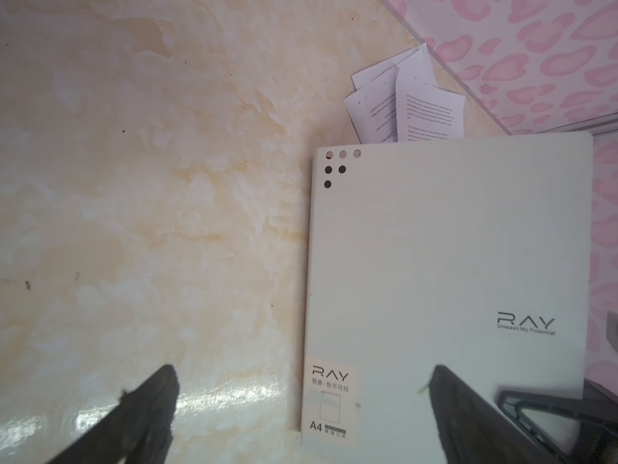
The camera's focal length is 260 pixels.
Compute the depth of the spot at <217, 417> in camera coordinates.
About 9.6 in.
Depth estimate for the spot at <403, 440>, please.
Close to 9.8 in.
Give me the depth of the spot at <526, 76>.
21.2 in.
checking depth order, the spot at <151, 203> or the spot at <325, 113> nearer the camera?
The spot at <151, 203> is closest.
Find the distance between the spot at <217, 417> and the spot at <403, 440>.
That's roughly 7.0 in.
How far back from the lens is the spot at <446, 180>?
Around 9.3 in.
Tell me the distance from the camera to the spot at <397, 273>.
Maybe 9.9 in.
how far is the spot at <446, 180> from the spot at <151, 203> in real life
10.1 in
